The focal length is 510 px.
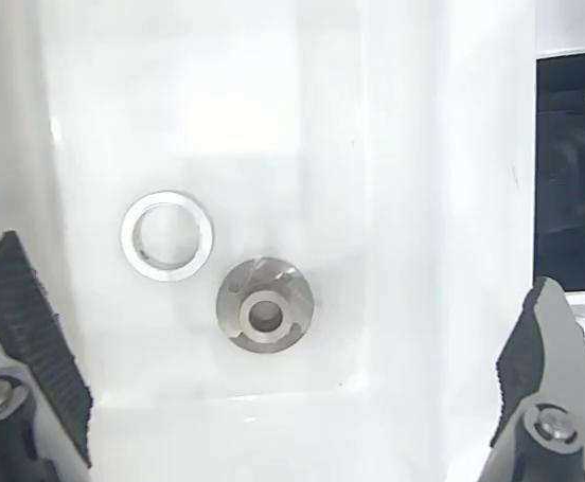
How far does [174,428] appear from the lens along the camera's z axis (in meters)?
0.297

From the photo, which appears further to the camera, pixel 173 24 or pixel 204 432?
pixel 204 432

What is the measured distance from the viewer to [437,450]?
0.747ft

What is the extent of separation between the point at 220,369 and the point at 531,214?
206 mm

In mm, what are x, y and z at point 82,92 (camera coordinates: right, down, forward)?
(-112, -79, 269)

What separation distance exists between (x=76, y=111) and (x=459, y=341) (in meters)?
0.259

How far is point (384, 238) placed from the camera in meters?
0.298

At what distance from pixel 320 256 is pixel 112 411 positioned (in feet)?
0.510

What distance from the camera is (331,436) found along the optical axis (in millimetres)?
279

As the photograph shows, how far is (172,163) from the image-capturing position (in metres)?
0.280

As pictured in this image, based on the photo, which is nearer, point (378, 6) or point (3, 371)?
point (3, 371)

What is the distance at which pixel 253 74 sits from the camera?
0.276 meters

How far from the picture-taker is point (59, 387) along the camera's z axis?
99 millimetres

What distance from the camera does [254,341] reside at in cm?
29.0

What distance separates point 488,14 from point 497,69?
3.0cm

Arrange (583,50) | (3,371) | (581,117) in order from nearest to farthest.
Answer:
(3,371) → (583,50) → (581,117)

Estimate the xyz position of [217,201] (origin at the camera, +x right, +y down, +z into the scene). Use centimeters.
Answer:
(-4.2, -2.2, 28.6)

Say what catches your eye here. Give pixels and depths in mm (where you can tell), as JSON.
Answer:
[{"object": "shiny ring", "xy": [166, 234]}, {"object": "dull flanged hub", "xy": [263, 313], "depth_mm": 283}]
